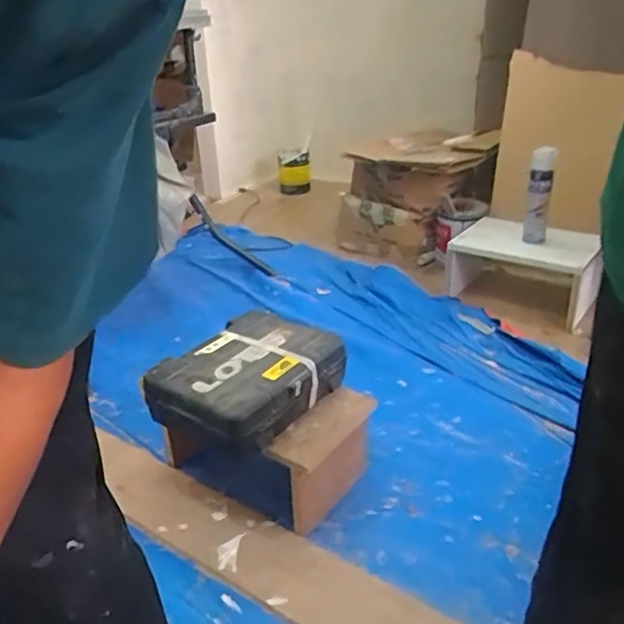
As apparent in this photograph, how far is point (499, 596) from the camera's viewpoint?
3.298 ft

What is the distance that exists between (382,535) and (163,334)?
1.000m

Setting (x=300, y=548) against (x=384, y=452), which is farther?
(x=384, y=452)

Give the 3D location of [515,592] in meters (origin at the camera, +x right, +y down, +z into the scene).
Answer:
(0.335, 0.462, 1.012)

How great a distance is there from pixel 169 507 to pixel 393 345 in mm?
763

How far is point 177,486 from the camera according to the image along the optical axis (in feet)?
4.011

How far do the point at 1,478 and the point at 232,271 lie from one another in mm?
1751

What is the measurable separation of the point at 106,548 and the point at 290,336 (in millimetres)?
689

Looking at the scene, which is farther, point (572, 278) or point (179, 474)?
point (572, 278)

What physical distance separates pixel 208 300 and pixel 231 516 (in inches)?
34.58

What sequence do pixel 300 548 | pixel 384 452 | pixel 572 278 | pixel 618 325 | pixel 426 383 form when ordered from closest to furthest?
1. pixel 618 325
2. pixel 300 548
3. pixel 384 452
4. pixel 426 383
5. pixel 572 278

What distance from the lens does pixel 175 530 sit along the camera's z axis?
110.8 centimetres

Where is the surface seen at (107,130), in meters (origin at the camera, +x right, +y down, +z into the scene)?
(-0.085, -0.076, 0.256)

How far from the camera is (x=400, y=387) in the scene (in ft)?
4.906

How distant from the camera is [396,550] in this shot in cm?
109.2

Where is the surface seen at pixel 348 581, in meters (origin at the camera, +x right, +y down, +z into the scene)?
(0.060, 0.444, 1.012)

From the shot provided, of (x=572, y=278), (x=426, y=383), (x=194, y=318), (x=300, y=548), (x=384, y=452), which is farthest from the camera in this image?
(x=194, y=318)

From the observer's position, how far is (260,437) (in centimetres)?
101.0

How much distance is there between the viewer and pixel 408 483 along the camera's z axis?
126.1 centimetres

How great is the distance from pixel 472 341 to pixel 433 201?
591 mm

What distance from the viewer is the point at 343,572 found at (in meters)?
1.030

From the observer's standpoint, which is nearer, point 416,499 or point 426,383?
point 416,499

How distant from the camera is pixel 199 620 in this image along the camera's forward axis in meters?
0.966
